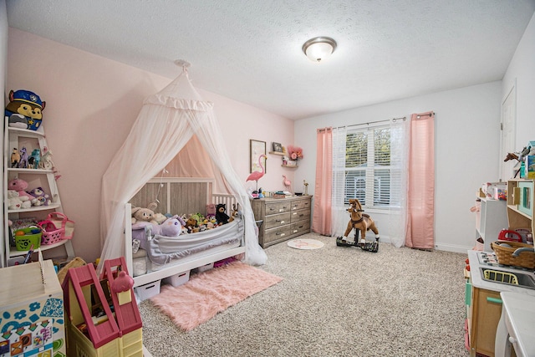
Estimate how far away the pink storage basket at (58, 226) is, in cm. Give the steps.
Edge pixels: (37, 223), (74, 223)
Actual span ≈ 33.1 cm
Apparent span = 74 - 37 = 37 px
Focal length ≈ 230 px
Depth = focal length * actual span / apparent span = 230 * 33.1 / 37 = 205.8 cm
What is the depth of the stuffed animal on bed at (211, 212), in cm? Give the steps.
Edge pixels: (211, 203), (210, 218)
Actual span ≈ 22.6 cm
Apparent span = sqrt((211 - 210)^2 + (218 - 203)^2) = 15 px
Depth = focal length * actual span / apparent span = 230 * 22.6 / 15 = 346.5 cm
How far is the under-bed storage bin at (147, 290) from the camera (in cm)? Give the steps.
Edge pixels: (134, 291), (160, 283)
Actual span ≈ 26.5 cm
Apparent span = sqrt((160 - 134)^2 + (291 - 283)^2) = 27 px
Depth = focal length * actual span / apparent span = 230 * 26.5 / 27 = 225.7 cm
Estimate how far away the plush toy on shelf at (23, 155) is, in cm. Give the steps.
Edge pixels: (23, 145), (23, 168)
Actual span ≈ 19.6 cm
Apparent span = 168 - 145 = 23 px
Depth = focal length * actual span / apparent span = 230 * 19.6 / 23 = 196.0 cm
